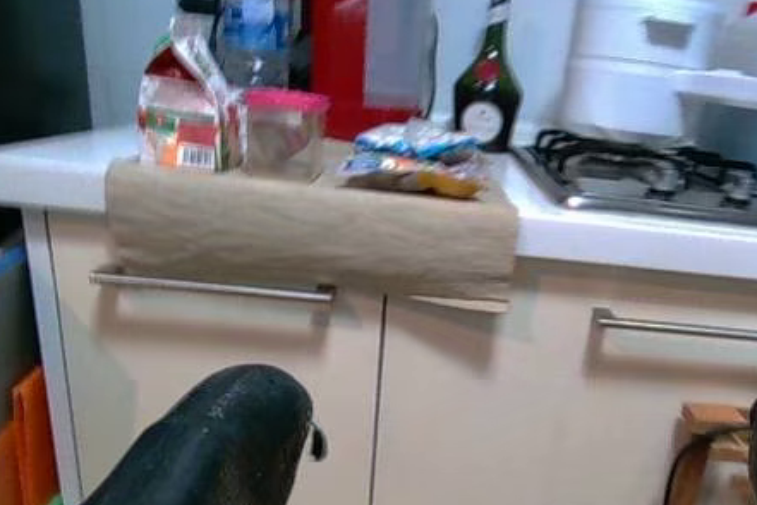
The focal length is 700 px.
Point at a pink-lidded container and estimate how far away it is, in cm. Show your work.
Pixel: (287, 121)
Edge pixels: (244, 129), (321, 137)
Size in the image = √((321 − 244)² + (137 − 129)²) = 77 px
True size ≈ 6.4 cm
Distance = focal length × true size ÷ size in the image = 700 × 6.4 ÷ 77 = 58.2 cm
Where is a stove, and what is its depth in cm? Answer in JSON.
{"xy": [584, 172], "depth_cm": 74.3}
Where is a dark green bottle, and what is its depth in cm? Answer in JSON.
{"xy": [484, 93], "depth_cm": 93.8}
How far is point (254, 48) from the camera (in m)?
0.665
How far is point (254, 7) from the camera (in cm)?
65.5
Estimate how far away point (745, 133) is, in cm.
88.2
